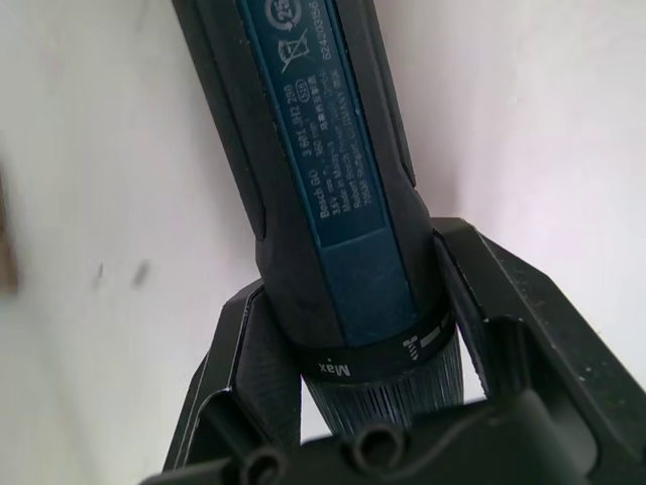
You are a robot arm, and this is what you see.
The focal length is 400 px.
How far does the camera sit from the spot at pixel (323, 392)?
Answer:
8.3 cm
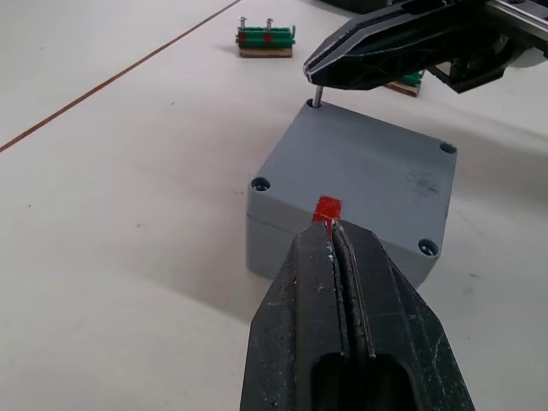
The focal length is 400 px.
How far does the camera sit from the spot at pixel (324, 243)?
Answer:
8.0 cm
